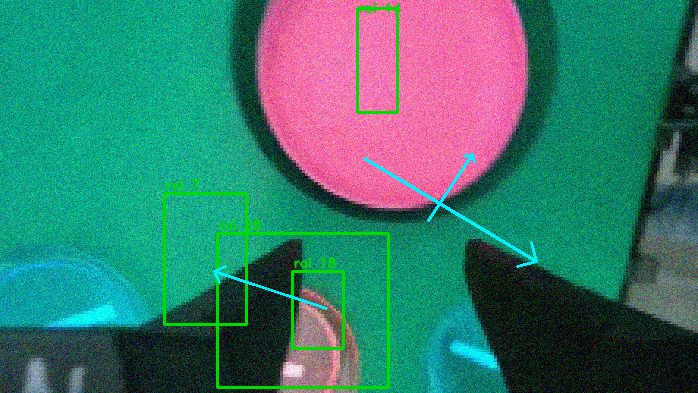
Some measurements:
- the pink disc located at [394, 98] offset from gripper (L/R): right: 1 in
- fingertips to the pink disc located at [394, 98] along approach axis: 8 in
